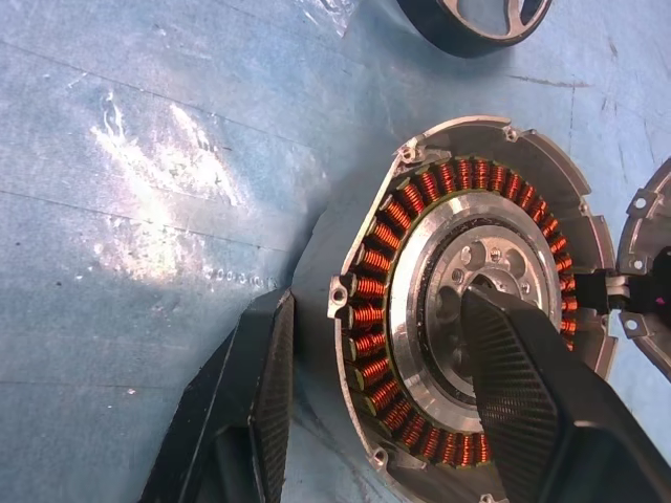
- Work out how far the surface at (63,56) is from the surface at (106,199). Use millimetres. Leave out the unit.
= 33
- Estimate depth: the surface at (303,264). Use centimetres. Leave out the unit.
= 10.5
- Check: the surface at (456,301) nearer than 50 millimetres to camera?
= No.
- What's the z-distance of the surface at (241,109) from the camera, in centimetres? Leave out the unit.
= 11.1
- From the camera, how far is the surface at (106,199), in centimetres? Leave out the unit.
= 9.1
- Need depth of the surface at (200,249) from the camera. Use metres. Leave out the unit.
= 0.100
